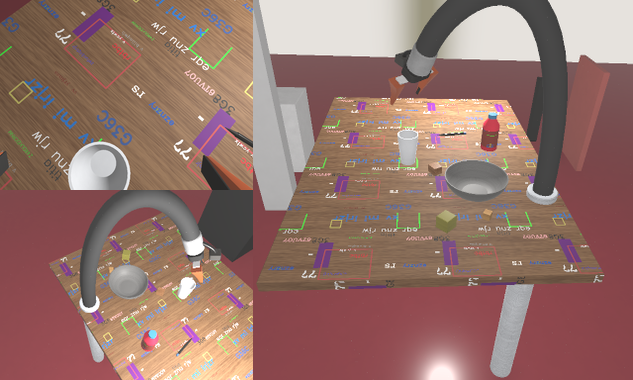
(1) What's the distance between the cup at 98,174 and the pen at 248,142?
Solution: about 25.1 centimeters
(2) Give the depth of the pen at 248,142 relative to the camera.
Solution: about 30.8 centimeters
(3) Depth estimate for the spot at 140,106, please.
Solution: about 31.8 centimeters
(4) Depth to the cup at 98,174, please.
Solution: about 28.1 centimeters
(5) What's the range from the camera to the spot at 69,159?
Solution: about 28.6 centimeters
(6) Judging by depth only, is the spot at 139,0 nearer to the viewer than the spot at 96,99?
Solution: nope
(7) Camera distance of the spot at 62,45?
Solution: about 33.5 centimeters
